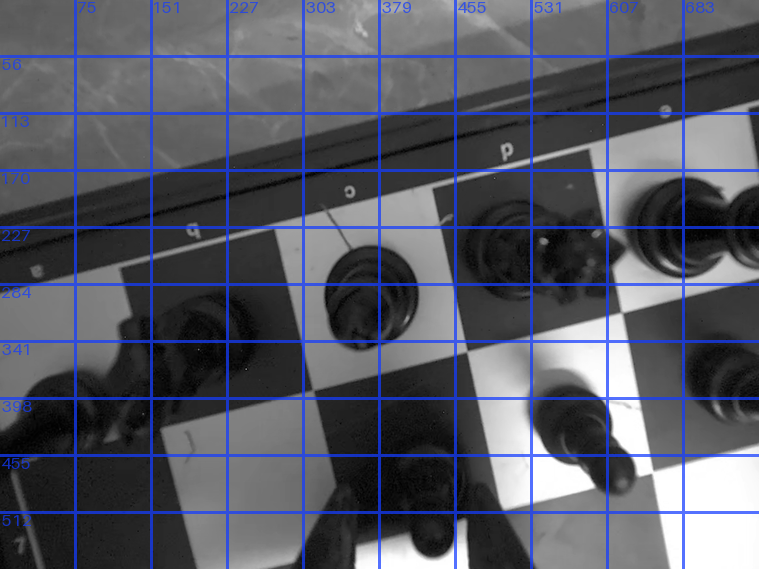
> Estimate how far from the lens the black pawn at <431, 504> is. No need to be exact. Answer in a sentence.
That's 8cm.
